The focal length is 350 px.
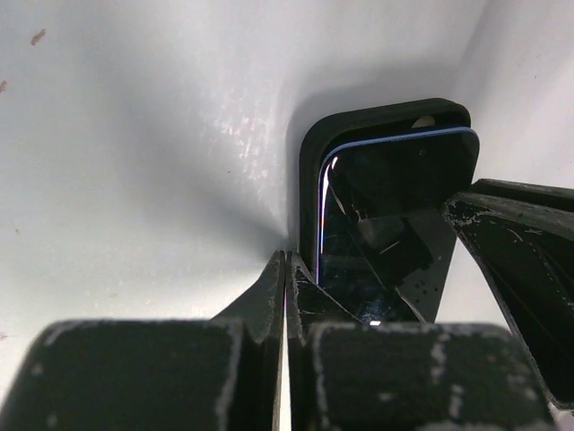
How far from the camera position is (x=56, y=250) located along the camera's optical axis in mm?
110

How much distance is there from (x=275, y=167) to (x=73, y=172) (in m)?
0.06

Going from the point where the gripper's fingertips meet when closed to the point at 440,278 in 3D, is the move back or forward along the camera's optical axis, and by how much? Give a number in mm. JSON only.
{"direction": "forward", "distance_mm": 22}

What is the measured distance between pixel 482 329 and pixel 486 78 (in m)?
0.15

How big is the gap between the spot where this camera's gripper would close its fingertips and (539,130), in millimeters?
151

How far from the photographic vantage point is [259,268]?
0.491 feet

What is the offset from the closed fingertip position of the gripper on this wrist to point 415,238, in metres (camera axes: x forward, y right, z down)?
(0.004, 0.057, -0.008)

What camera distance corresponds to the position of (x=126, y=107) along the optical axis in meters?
0.10

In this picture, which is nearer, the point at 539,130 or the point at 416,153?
the point at 416,153

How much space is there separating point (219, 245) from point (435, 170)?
90 millimetres

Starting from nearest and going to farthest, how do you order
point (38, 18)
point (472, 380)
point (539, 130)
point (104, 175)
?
point (472, 380)
point (38, 18)
point (104, 175)
point (539, 130)

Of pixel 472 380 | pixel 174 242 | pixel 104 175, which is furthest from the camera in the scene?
pixel 174 242

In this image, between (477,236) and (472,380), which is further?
(477,236)

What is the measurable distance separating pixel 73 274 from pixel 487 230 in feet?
0.49

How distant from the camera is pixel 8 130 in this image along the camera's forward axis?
90mm

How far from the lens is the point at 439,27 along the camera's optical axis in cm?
12.8

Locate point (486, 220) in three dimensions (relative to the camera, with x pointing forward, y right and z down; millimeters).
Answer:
(131, 74, 2)

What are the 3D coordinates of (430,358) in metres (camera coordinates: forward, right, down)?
(0.032, 0.013, 0.013)

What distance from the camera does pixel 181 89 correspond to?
10.2cm

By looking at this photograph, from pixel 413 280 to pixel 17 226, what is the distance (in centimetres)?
15.5

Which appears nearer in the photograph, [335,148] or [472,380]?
[472,380]

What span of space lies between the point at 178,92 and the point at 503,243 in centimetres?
12.4

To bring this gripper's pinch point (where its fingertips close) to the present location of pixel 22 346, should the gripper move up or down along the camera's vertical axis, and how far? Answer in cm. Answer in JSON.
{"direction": "down", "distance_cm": 2.8}

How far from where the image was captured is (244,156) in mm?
121

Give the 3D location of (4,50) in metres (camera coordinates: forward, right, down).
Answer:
(0.082, -0.068, -0.039)

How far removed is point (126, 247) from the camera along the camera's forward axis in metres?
0.12

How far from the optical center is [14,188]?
0.317 feet
